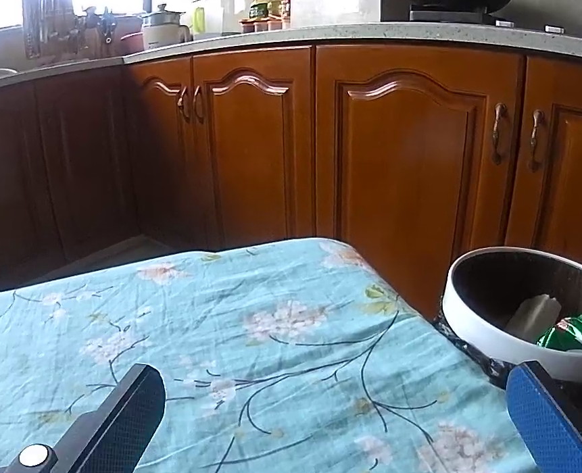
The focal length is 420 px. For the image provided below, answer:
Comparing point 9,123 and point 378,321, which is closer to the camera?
point 378,321

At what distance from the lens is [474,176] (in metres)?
0.736

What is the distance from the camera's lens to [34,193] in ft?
4.205

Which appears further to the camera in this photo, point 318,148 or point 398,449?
point 318,148

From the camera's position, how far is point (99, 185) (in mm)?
1475

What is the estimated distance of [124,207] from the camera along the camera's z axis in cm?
158.2

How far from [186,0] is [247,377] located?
2.136 m

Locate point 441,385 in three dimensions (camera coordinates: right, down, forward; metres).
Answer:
(0.110, 0.111, 0.283)

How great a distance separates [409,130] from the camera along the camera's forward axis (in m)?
0.793

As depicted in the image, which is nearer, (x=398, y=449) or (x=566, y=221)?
(x=398, y=449)

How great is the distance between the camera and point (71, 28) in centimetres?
148.1

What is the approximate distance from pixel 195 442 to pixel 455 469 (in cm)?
17.0

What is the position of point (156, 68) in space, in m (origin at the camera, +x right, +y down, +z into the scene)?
(-0.460, -0.559, 1.270)

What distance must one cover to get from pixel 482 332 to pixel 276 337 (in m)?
0.174

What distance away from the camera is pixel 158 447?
0.803ft

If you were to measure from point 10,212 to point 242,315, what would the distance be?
4.168 ft

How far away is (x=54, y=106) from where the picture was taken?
1252 millimetres

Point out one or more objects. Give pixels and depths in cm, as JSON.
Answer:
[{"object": "teal floral cloth", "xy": [262, 392], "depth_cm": 29.4}, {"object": "white-rimmed trash bin", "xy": [505, 342], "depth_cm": 28.1}]
